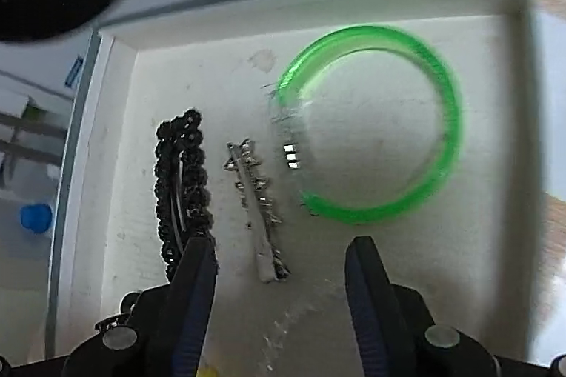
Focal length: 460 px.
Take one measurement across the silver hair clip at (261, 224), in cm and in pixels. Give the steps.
Actual size ≈ 6.2 cm
Opposite edges: (237, 144), (279, 280)
Size in the image = sqrt((279 - 237)^2 + (280 - 144)^2) = 142 px
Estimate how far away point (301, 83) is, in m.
0.191
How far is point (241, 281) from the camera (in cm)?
18.8
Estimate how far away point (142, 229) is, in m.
0.223
